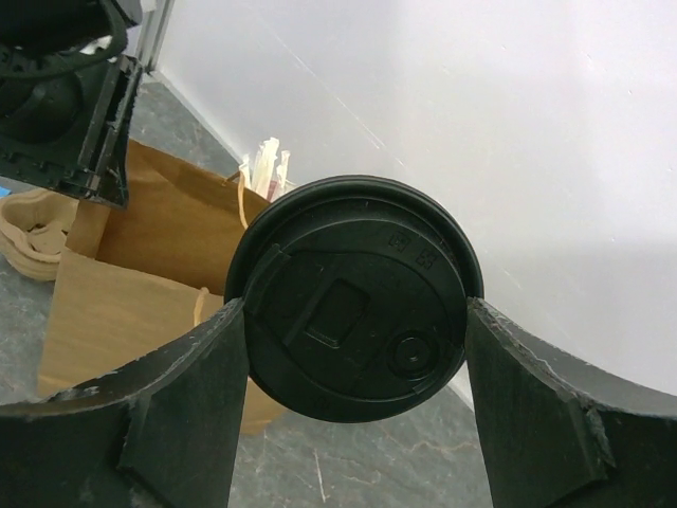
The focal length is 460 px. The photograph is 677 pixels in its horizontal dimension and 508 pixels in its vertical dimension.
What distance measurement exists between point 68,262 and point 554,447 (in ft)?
1.16

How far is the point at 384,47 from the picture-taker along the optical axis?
70.0 centimetres

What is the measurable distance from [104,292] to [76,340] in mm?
87

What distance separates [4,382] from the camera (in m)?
0.52

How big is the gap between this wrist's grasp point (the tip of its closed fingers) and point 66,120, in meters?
0.23

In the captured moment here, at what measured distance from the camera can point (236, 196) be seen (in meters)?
0.42

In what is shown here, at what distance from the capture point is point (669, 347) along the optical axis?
644 millimetres

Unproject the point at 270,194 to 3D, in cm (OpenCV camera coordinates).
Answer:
(-9.7, -8.6, 66.5)

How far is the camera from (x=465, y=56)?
2.107ft

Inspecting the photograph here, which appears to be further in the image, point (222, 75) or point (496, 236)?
point (222, 75)

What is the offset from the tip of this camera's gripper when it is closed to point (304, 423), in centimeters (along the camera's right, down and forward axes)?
(-5.6, 22.9, 51.4)

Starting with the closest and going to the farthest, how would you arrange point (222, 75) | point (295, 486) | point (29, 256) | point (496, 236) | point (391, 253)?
point (391, 253) → point (29, 256) → point (295, 486) → point (496, 236) → point (222, 75)

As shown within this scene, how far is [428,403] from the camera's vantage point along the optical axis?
804 millimetres

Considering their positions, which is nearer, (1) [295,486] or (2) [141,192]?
(2) [141,192]

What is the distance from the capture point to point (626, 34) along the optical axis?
0.53 metres

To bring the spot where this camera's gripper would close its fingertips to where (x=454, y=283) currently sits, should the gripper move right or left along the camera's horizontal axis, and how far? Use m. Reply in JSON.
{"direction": "right", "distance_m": 0.029}

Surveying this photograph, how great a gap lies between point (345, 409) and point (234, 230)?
32.1 cm

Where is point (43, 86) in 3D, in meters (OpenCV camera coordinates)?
(-0.158, -0.090, 0.253)

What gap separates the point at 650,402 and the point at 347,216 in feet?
0.30

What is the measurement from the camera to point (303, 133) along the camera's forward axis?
0.84 meters

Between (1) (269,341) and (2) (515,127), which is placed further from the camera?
(2) (515,127)

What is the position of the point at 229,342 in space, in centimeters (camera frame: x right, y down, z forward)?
(-2.7, 2.2, 11.6)

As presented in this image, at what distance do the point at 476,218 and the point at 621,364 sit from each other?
0.32 metres

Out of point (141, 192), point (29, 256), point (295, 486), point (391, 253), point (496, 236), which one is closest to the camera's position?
point (391, 253)

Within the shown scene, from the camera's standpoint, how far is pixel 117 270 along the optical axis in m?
0.35

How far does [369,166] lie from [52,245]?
0.48 metres

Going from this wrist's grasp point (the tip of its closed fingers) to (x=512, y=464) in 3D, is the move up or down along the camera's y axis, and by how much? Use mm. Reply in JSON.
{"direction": "down", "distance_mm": 28}
